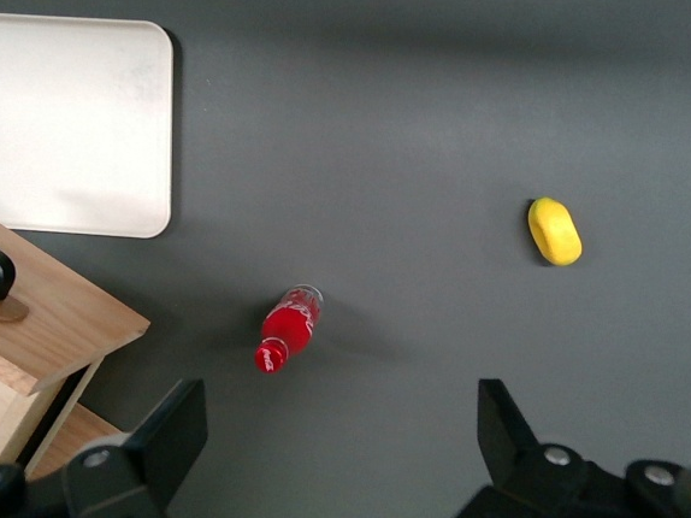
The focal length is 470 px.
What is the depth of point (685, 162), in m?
0.575
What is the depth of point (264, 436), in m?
0.635
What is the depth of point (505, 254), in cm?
59.5
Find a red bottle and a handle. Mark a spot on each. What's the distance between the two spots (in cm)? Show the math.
Red bottle: at (285, 331), depth ~ 46.4 cm
Handle: at (3, 265), depth ~ 33.1 cm
Gap in the image plane ~ 19.7 cm
Depth gap = 46.4 - 33.1 = 13.3 cm
Straight-line distance = sqrt(gap in the image plane**2 + depth gap**2) = sqrt(19.7**2 + 13.3**2) = 23.8 cm
